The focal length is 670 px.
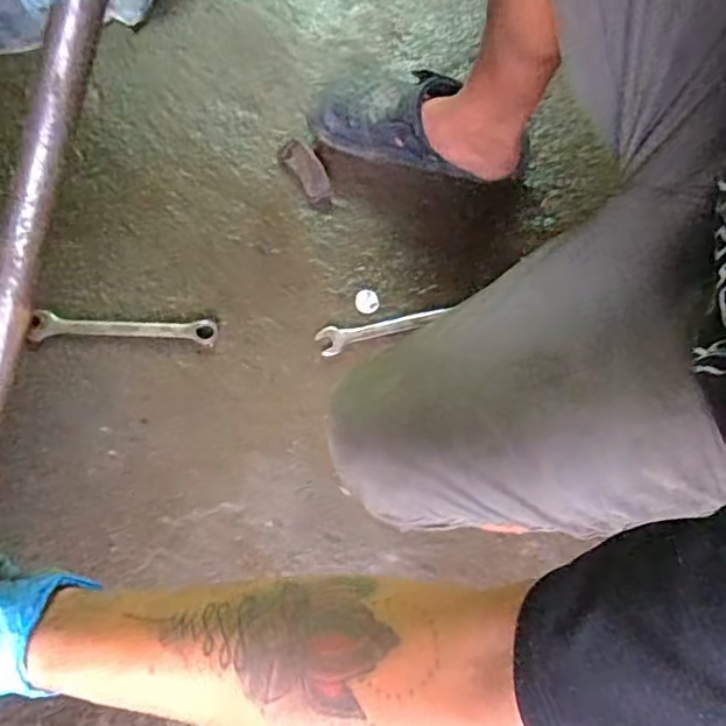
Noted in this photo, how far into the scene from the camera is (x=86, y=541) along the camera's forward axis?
0.707m

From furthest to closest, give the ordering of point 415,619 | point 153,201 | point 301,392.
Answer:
point 153,201
point 301,392
point 415,619

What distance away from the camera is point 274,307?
0.814 meters

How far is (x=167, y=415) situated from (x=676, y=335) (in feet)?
1.813

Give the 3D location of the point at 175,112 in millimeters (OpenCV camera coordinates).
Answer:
(-256, -342, 908)

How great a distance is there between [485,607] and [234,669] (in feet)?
0.371

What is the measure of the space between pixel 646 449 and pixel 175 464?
0.510 m

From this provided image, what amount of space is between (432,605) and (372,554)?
1.437 ft

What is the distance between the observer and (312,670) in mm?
279

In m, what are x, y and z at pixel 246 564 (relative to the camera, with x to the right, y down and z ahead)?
(-0.124, 0.214, 0.707)

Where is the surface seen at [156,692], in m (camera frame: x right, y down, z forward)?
(-0.094, 0.150, 0.303)

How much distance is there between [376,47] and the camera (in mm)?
960

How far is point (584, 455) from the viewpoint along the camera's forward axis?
44.7 cm

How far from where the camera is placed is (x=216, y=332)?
0.802 metres

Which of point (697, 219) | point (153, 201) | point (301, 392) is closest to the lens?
point (697, 219)

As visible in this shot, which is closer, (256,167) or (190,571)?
(190,571)

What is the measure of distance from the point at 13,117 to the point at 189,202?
30.9 centimetres

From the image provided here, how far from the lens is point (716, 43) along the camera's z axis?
1.444 ft

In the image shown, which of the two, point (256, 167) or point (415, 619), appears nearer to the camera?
point (415, 619)

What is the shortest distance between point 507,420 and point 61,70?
333mm

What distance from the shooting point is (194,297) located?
81.6 cm

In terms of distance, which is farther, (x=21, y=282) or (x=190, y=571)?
(x=190, y=571)

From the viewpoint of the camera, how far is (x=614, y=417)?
44.0cm
